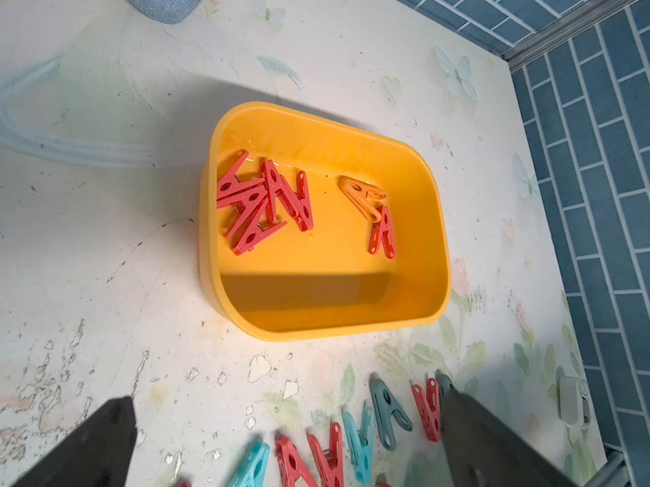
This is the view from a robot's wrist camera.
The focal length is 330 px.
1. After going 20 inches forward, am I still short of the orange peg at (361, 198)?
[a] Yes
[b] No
b
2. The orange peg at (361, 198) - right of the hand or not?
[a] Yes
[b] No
a
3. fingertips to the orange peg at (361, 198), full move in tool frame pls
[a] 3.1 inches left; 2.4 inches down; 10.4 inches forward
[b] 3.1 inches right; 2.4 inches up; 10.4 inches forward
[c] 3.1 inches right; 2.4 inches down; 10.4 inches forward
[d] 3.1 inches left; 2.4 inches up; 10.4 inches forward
c
